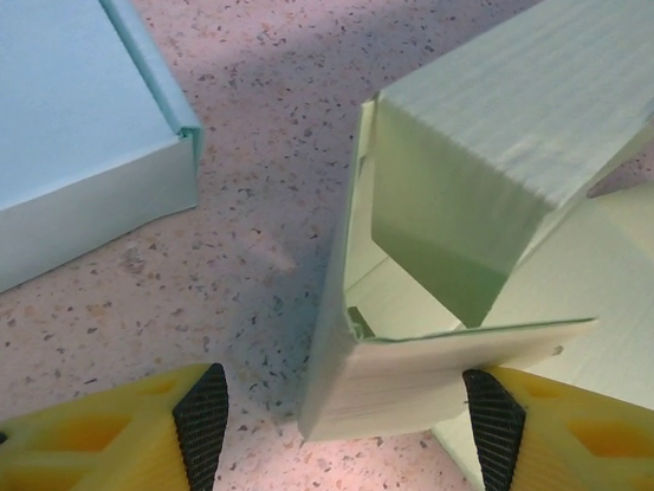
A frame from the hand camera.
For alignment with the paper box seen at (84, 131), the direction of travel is left.
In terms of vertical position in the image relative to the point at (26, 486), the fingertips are further up.
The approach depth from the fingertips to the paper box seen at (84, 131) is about 48 mm.
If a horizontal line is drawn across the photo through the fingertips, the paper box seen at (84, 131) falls above it.
